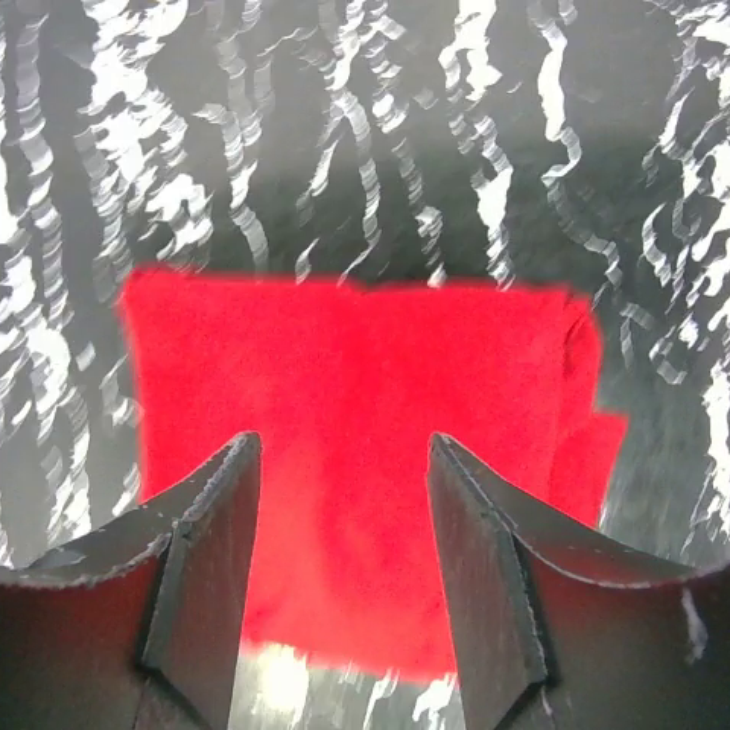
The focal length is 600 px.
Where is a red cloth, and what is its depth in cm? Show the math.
Location: (344, 373)
Edge pixels: (358, 665), (376, 291)
Size in pixels = √((376 - 358)² + (665 - 291)²) = 374 px
Real size ≈ 19.8 cm
Depth = focal length × real size / size in pixels = 600 × 19.8 / 374 = 31.8 cm
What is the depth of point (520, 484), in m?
0.29
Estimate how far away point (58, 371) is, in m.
0.38
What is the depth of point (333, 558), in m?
0.32
